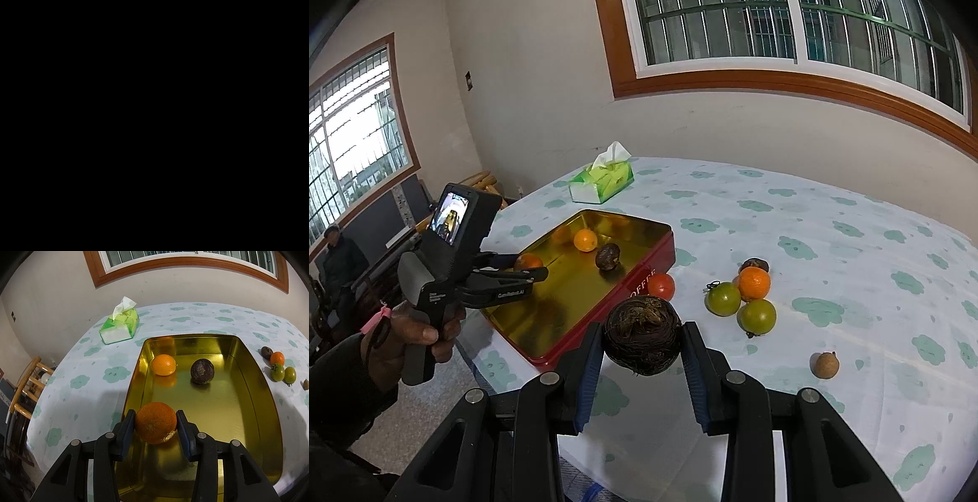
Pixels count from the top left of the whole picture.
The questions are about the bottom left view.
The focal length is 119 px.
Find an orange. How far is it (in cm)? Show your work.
Position in the image: (155, 423)
Opposite edges: (134, 423), (177, 423)
Apparent size = 177 − 134 = 43 px
Physical size ≈ 3.9 cm
Distance from the camera = focal length × physical size ÷ apparent size = 119 × 3.9 ÷ 43 = 10.8 cm
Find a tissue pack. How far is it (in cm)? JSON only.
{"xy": [120, 327], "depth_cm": 29.0}
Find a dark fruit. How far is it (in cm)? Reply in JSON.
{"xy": [202, 371], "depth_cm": 16.7}
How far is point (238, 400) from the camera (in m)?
0.15
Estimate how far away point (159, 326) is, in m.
0.34
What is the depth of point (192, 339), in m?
0.19
